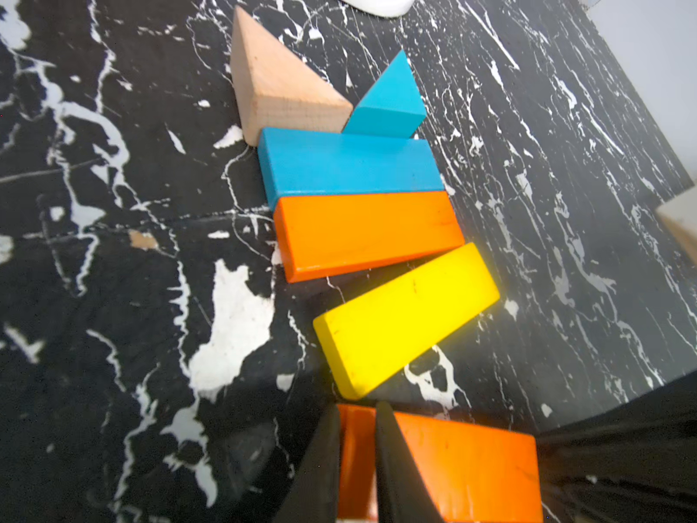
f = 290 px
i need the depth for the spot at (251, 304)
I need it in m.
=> roughly 0.109m
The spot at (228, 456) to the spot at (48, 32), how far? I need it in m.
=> roughly 0.155m
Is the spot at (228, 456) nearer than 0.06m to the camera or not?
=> nope
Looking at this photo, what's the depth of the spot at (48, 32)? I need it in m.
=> roughly 0.110m
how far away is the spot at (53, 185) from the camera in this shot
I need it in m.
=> roughly 0.096m
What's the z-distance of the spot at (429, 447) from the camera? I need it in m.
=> roughly 0.093m
